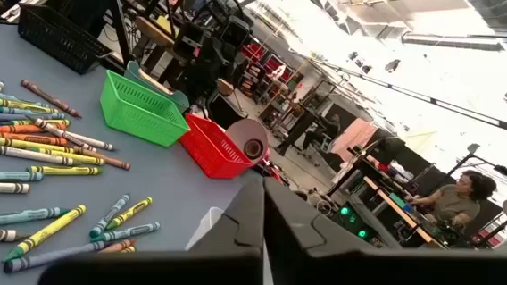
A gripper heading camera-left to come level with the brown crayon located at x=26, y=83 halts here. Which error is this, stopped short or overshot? stopped short
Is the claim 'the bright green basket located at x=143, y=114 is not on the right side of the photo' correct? yes
